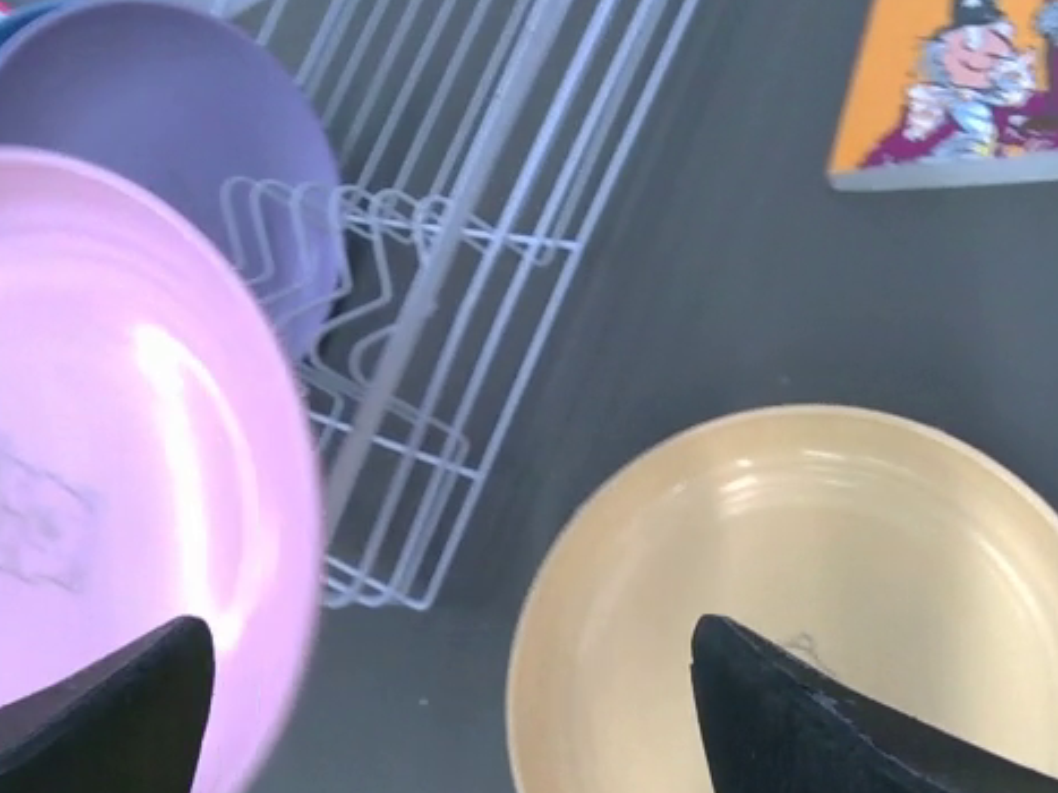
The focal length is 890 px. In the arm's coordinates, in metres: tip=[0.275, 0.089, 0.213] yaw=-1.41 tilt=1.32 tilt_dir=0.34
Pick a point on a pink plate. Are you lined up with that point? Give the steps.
Pink plate: at (28, 420)
Going straight down, the gripper lands at: (795, 757)
Gap right in the picture ~ -0.149 m
Gap up in the picture ~ 0.084 m
Picture right, in the arm's axes = (cos(yaw), sin(yaw)) = (cos(-1.41), sin(-1.41)) = (0.160, -0.987)
Picture up, in the arm's axes = (-sin(yaw), cos(yaw)) = (0.987, 0.160)
Move = gap right * picture right + gap up * picture up = -0.149 * (0.160, -0.987) + 0.084 * (0.987, 0.160) = (0.059, 0.161) m
New position = tip + move = (0.275, 0.089) + (0.059, 0.161) = (0.334, 0.250) m
Length of the move = sqrt(0.059**2 + 0.161**2) = 0.171 m
Lined up (within 0.02 m)? 0.171 >= 0.02, so no
